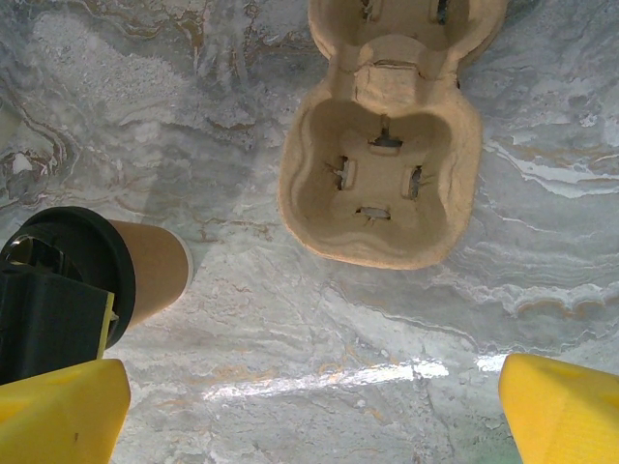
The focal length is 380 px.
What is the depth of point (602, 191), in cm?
23.0
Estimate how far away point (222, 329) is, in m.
0.295
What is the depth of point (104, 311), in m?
0.172
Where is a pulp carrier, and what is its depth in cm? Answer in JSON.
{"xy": [382, 184], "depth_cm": 24.3}
